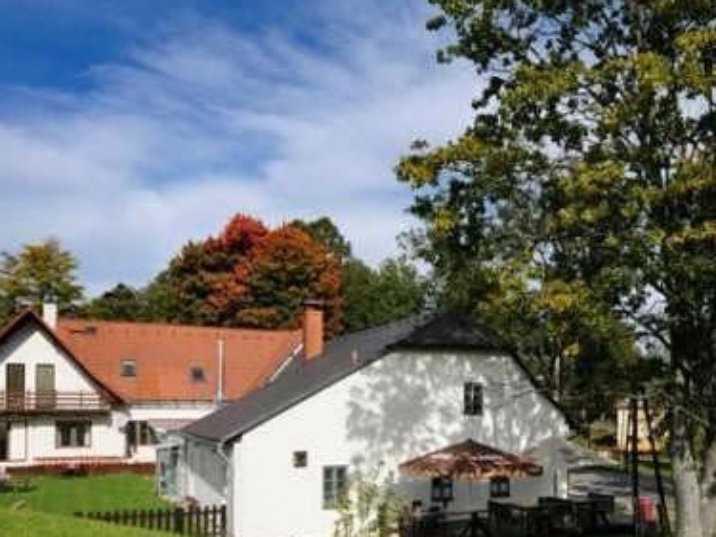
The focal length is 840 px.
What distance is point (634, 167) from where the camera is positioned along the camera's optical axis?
52.7ft

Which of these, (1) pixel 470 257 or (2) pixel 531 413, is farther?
(2) pixel 531 413

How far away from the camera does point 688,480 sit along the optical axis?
1665 centimetres

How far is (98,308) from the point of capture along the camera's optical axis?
260ft

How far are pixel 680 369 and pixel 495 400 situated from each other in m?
10.5

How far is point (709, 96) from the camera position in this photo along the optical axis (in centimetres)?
1552

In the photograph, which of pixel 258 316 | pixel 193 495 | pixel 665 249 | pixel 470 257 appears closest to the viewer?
pixel 665 249

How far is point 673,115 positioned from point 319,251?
50.8m

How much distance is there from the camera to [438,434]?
26.5m

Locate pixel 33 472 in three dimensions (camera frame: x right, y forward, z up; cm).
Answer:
(-1467, 4208, -946)

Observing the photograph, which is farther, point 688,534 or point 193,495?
point 193,495

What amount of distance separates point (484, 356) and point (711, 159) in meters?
12.7

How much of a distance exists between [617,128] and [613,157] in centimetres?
56

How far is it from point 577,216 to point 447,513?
13.4 metres

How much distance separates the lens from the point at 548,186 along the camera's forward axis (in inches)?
663

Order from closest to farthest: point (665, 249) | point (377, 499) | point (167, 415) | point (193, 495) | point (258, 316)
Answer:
point (665, 249)
point (377, 499)
point (193, 495)
point (167, 415)
point (258, 316)

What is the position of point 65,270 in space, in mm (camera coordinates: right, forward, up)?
(-21799, 69170, -150)

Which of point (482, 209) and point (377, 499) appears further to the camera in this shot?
point (377, 499)

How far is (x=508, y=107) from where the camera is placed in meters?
16.5

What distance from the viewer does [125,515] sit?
898 inches

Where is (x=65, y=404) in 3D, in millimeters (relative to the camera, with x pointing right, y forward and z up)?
(-13811, 43804, -6577)

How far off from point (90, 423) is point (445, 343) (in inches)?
978

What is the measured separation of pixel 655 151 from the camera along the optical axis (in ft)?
51.8
